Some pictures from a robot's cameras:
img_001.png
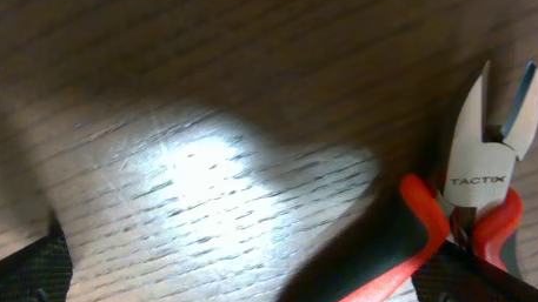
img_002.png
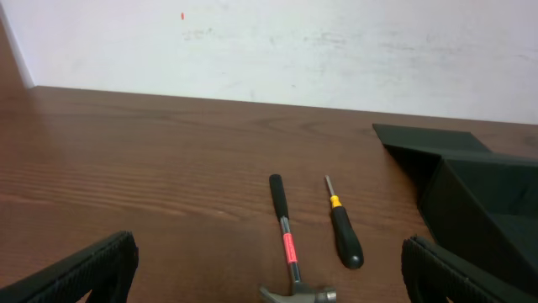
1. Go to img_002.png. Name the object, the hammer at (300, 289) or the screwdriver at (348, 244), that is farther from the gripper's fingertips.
screwdriver
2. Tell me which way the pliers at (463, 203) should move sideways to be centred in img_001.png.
left
